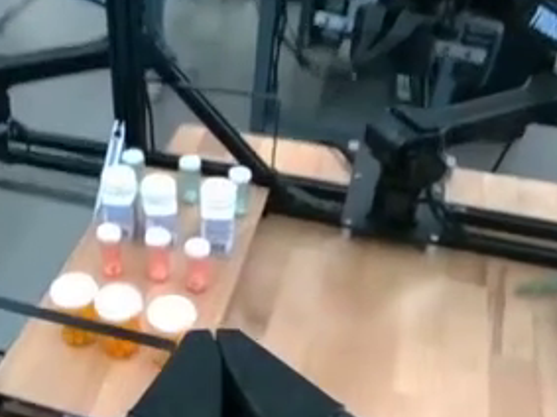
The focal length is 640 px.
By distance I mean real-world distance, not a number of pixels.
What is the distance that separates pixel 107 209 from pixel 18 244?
1.466 metres

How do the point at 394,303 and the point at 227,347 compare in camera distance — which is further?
the point at 394,303

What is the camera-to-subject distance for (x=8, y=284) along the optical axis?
6.133ft

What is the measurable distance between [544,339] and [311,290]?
261mm

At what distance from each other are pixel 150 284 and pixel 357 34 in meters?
0.340

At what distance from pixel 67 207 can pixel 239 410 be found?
224.1cm

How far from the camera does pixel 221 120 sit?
33.28 inches

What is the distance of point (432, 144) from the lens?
31.58 inches

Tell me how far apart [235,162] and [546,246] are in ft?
1.391

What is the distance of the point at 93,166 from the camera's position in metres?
0.945

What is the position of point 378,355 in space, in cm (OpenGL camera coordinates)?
(10.7, -16.2, -72.3)

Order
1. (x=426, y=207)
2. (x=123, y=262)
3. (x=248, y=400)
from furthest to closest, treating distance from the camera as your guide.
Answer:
(x=426, y=207) > (x=123, y=262) > (x=248, y=400)

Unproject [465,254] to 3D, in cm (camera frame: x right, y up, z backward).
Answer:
(23.4, -6.1, -87.2)

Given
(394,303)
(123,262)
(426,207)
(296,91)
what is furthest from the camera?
(296,91)

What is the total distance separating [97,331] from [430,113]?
47.7 cm

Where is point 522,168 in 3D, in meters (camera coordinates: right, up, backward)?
(0.882, 0.143, -2.568)

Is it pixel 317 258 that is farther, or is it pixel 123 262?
pixel 317 258

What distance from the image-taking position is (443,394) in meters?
0.689

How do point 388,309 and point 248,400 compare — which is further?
point 388,309

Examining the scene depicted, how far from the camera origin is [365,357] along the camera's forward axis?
71.9 centimetres

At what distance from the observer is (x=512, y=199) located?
97.7 centimetres

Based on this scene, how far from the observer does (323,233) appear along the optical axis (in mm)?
883

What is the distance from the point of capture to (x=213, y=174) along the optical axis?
940 mm
